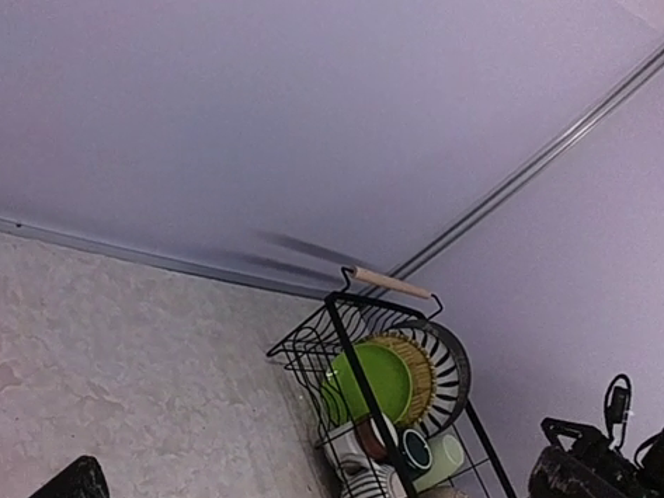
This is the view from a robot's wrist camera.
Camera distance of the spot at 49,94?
Approximately 44.1 centimetres
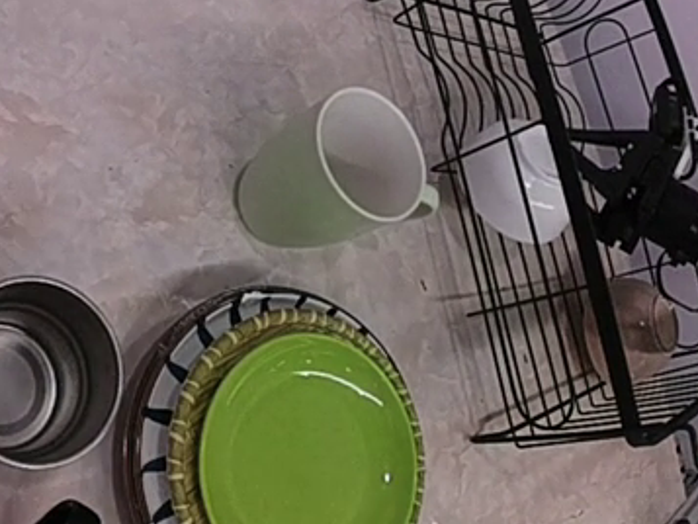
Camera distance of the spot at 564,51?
Approximately 82.2 centimetres
